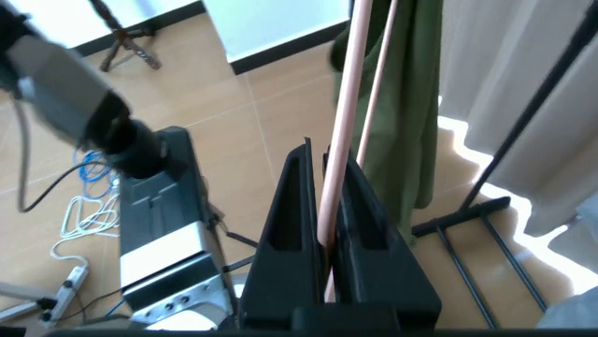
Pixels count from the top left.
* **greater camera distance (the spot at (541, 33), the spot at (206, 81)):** the spot at (206, 81)
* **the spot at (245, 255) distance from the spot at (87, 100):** 92.6 centimetres
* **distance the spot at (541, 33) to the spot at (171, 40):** 211.1 centimetres
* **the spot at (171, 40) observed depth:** 210.7 centimetres
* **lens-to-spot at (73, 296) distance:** 122.3 centimetres
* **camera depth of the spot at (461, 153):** 115.2 centimetres
